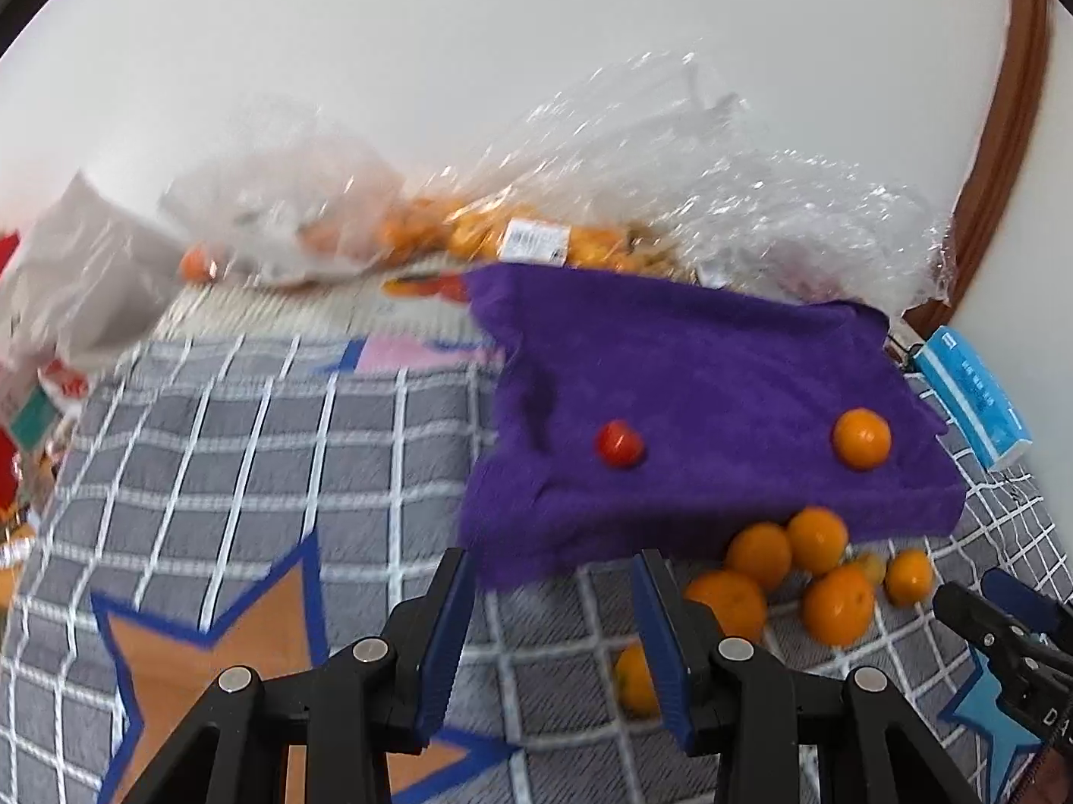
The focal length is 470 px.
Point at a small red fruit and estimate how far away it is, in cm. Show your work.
Location: (621, 447)
Edge pixels: (601, 428), (637, 463)
Size in the image = √((637 − 601)² + (463 − 428)²) = 50 px
Real size ≈ 2.5 cm
Depth = focal length × real size ÷ size in the image = 470 × 2.5 ÷ 50 = 23.5 cm
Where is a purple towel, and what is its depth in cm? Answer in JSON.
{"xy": [734, 390], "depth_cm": 31.1}
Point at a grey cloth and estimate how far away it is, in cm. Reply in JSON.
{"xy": [199, 468], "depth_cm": 19.7}
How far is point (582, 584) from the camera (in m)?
0.198
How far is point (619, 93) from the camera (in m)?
0.298
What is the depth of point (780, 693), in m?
0.062
